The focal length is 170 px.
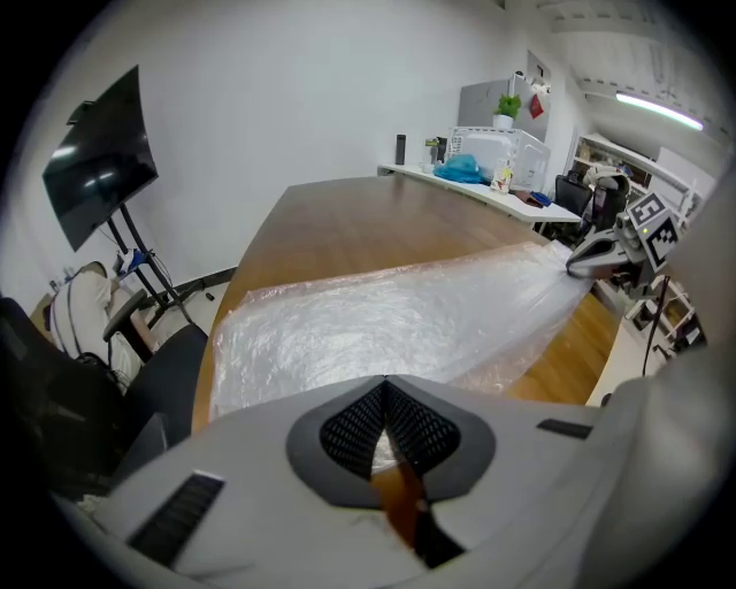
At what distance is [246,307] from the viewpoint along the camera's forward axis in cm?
14.6

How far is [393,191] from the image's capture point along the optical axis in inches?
19.05

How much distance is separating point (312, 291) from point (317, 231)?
0.153 meters

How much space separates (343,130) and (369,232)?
3.788ft

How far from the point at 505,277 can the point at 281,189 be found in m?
1.347

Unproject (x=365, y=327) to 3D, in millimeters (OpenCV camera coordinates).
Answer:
(-12, 32, 139)

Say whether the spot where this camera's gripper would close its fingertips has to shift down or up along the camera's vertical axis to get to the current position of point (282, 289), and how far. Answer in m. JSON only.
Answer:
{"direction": "up", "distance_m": 0.053}

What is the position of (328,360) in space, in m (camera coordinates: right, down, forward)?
(-0.039, 0.055, 0.124)

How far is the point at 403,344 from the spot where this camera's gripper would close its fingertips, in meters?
0.026

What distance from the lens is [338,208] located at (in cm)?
35.7

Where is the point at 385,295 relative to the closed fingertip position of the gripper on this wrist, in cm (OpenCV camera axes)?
(-0.2, -4.8, 4.8)

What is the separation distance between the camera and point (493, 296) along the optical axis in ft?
0.523

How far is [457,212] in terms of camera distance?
0.359 m

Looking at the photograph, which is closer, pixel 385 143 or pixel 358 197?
pixel 358 197

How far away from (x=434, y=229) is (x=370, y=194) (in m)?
0.260

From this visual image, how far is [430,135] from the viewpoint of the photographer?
1.049 meters

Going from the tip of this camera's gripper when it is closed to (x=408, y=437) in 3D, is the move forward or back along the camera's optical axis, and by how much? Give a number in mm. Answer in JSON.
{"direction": "back", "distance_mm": 36}

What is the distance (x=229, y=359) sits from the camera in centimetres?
11.7

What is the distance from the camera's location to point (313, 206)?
38.0 centimetres

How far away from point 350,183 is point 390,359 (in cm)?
66.5

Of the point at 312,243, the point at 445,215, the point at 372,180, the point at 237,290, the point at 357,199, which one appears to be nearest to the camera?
the point at 237,290

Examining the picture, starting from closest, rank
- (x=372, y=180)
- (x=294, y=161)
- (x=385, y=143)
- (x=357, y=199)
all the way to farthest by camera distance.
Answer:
(x=357, y=199) → (x=372, y=180) → (x=294, y=161) → (x=385, y=143)

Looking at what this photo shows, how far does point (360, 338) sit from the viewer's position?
13.4 cm

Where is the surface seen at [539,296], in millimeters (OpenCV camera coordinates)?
(190, 9, 161)

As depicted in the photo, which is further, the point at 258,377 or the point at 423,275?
the point at 423,275

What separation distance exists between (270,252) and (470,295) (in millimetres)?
266

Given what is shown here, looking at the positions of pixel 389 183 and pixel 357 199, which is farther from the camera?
pixel 389 183
